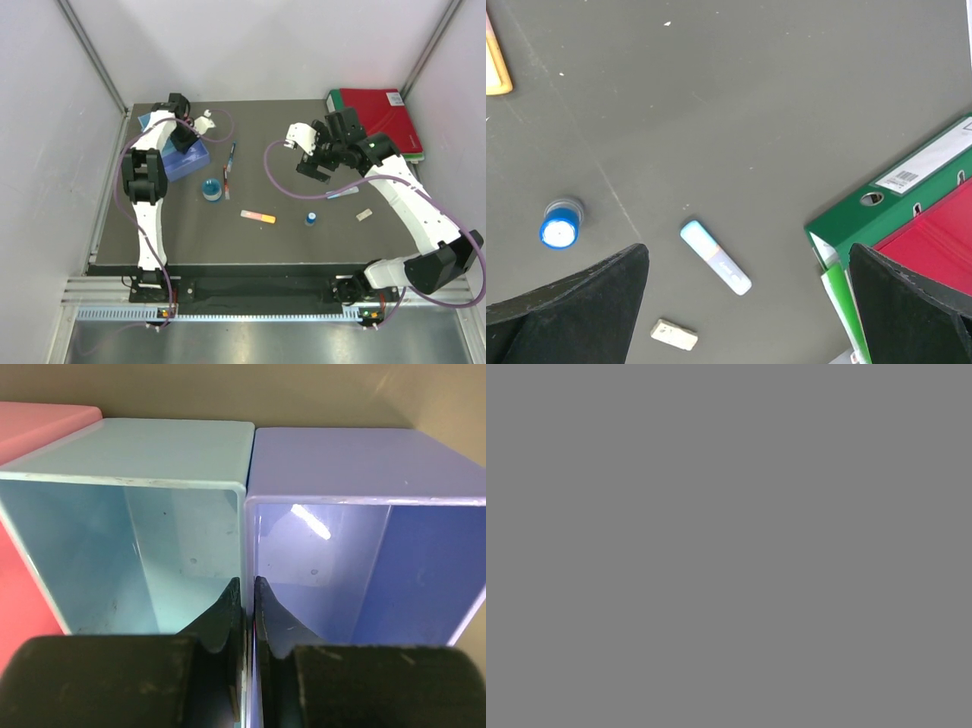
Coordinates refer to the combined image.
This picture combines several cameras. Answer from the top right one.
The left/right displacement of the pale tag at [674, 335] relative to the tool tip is 3.7 in to the left.
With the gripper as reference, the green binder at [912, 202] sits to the right.
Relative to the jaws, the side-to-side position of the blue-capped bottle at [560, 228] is 6.0 in to the left.
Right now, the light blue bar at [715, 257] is 9.7 in from the gripper tips.
